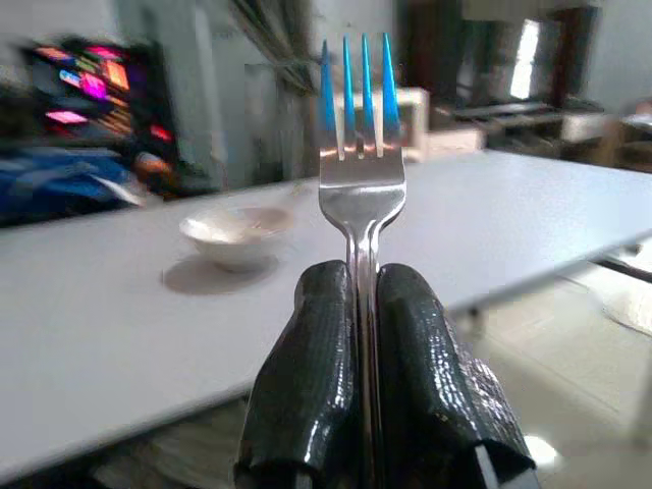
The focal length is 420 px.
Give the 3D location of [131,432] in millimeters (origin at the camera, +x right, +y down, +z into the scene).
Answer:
(-145, 138, 301)

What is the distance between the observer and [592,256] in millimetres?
522

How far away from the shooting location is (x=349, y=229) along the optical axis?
0.12m

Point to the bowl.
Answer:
[235,233]

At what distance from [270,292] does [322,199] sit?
0.37m

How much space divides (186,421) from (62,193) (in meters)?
0.75

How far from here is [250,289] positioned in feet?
1.63

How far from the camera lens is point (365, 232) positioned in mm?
115

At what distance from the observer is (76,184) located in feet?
2.88

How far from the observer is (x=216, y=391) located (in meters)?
0.34

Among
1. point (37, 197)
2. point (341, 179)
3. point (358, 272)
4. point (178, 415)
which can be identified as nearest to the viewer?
point (358, 272)

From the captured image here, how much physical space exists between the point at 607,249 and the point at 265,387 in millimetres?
610

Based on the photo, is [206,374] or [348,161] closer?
[348,161]

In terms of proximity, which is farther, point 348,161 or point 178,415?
point 178,415

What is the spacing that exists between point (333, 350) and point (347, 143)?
0.291 feet

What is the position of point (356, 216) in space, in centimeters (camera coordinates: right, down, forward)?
(0.8, -0.8, 12.0)

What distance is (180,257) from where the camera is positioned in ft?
1.98

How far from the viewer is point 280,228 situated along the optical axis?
577 millimetres
